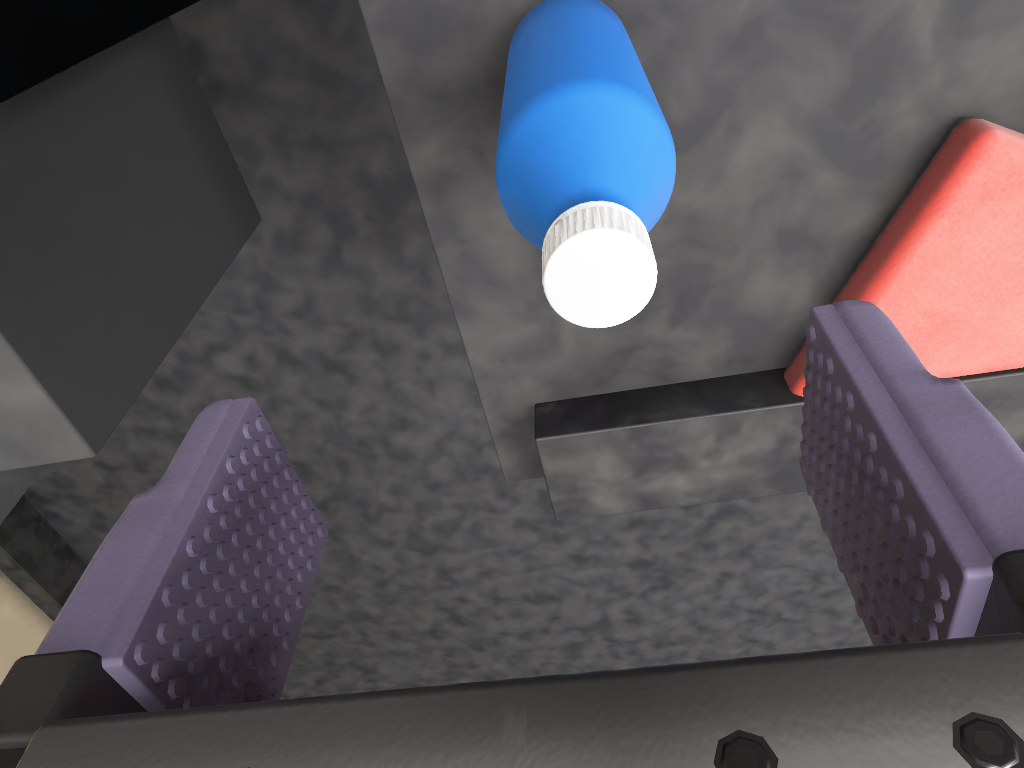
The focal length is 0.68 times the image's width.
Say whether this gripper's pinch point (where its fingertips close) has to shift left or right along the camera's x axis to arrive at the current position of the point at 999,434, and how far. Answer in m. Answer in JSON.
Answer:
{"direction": "right", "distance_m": 0.053}

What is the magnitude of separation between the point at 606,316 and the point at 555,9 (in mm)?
207

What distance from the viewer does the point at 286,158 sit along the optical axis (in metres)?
1.00

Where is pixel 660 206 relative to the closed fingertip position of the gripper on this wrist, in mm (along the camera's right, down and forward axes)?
(47, -70, 113)

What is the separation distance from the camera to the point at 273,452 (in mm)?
131

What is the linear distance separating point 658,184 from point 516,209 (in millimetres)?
48

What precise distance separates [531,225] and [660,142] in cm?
5.2

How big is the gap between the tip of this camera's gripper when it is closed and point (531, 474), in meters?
0.46

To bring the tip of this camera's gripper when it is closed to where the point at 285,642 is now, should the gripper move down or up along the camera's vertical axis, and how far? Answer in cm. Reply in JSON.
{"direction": "down", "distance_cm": 3.6}

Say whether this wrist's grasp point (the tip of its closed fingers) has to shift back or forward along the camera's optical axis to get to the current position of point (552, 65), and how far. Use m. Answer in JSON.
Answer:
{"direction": "forward", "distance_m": 0.131}

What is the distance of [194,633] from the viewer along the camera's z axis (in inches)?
3.93

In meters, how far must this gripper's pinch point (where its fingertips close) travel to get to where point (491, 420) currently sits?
0.42

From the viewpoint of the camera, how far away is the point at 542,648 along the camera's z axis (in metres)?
1.75

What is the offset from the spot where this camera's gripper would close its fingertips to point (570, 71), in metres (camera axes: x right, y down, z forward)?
(0.016, -0.119, 0.117)

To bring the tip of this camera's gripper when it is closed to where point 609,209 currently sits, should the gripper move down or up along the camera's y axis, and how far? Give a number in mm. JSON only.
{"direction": "up", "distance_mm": 58}

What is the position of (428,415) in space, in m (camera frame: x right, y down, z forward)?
(-0.152, 0.057, 1.288)

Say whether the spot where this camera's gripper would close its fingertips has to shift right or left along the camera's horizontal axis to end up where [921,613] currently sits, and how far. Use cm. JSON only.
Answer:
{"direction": "right", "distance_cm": 4.5}

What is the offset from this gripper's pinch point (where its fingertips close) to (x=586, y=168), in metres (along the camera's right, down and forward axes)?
(0.019, -0.075, 0.087)

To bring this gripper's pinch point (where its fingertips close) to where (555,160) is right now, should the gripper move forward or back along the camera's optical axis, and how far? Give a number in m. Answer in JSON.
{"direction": "forward", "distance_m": 0.093}

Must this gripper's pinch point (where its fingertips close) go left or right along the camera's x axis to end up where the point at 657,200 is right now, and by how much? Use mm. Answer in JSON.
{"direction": "right", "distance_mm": 44}
